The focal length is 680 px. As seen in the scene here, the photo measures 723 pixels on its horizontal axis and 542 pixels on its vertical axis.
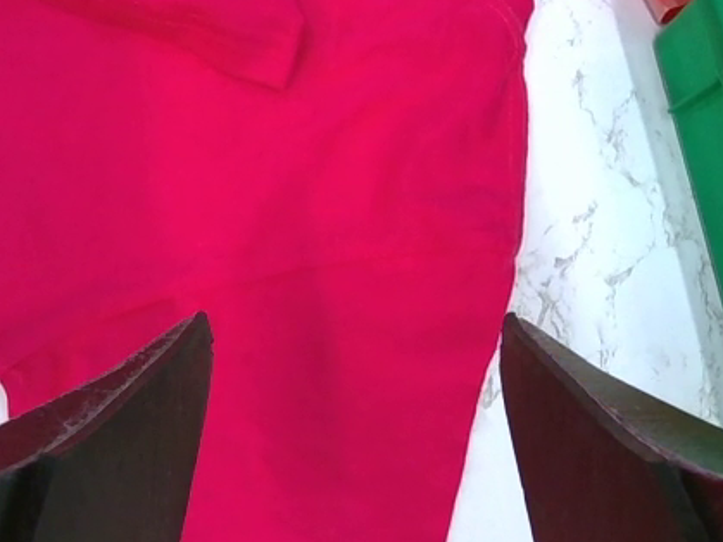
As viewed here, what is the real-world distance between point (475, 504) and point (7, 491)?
0.243 m

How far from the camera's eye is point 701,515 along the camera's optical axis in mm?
63

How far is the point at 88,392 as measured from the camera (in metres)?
0.103

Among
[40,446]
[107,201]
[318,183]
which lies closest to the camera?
[40,446]

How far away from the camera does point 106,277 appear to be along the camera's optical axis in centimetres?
26.7

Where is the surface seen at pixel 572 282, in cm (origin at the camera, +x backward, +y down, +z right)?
(-31.4, 0.5, 9.8)

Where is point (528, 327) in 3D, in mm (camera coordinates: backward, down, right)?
(-138, 11, 34)

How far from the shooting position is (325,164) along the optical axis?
11.67 inches

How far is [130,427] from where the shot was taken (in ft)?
0.324

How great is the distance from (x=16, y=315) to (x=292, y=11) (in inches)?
6.64

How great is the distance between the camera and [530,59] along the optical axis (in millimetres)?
336

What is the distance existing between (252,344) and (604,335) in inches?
6.31

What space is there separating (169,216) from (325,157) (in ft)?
0.234

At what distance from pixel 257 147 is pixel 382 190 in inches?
2.27

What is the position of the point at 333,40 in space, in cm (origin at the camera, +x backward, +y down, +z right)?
(-31.0, -10.7, -1.3)

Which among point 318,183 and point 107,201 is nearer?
point 107,201

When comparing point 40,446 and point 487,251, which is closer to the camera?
point 40,446

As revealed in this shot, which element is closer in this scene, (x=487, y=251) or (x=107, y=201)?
(x=107, y=201)

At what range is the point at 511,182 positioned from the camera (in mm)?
310

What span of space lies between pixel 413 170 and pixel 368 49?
6.3 cm

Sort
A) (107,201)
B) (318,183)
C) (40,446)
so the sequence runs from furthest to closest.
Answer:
(318,183), (107,201), (40,446)

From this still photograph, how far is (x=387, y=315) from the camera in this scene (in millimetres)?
288

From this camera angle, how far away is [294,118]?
0.978 ft
